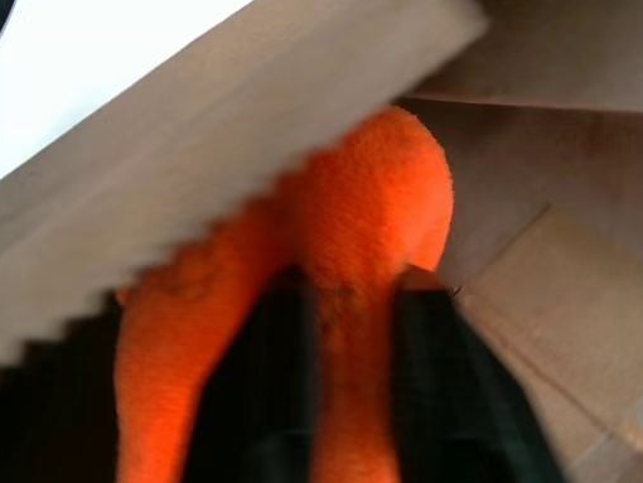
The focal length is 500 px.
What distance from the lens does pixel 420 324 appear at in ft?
0.249

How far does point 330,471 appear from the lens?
0.080 m

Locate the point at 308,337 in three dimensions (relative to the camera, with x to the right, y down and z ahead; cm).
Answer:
(-0.2, 1.4, 7.1)

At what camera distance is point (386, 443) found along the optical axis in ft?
0.257

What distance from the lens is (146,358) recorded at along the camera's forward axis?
8.6 centimetres

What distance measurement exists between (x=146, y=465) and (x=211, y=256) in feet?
0.132

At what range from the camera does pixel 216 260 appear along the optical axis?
0.087 m

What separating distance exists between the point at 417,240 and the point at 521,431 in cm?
3.6

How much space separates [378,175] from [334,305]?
2.3 centimetres

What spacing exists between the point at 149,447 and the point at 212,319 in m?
0.027

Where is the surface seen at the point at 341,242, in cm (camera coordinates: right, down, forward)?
(0.3, 0.0, 8.2)

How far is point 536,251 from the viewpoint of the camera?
0.143m

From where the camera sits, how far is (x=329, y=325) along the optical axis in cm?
7.9

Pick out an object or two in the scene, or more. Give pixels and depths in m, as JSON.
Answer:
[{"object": "orange plush toy", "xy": [351, 218], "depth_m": 0.082}]

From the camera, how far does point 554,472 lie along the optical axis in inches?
2.35
